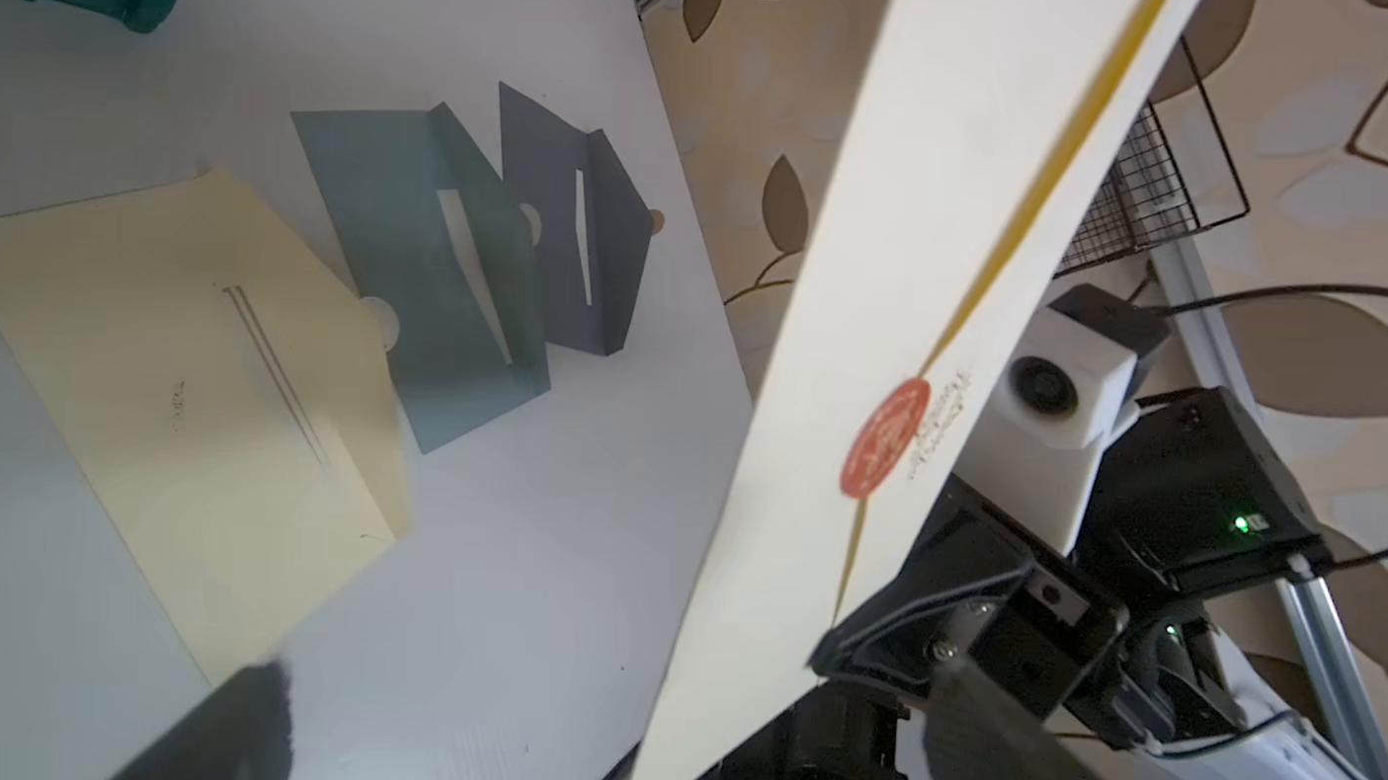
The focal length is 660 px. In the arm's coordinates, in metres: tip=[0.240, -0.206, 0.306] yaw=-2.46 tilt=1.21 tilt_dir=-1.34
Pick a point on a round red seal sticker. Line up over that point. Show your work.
Round red seal sticker: at (885, 434)
Where the gripper would land: (50, 732)
Gap right in the image ≈ 0.064 m
Gap up in the image ≈ 0.051 m
Image right, in the arm's axes = (cos(yaw), sin(yaw)) = (cos(-2.46), sin(-2.46)) = (-0.777, -0.630)
Image up, in the arm's axes = (-sin(yaw), cos(yaw)) = (0.630, -0.777)
Move = gap right × image right + gap up × image up = 0.064 × (-0.777, -0.630) + 0.051 × (0.630, -0.777) = (-0.018, -0.080) m
New position = tip + move = (0.240, -0.206) + (-0.018, -0.080) = (0.222, -0.286) m
Length of the move = √((-0.018)² + (-0.080)²) = 0.082 m
Lined up before moving (within 0.02 m)? 0.082 ≥ 0.02, so no
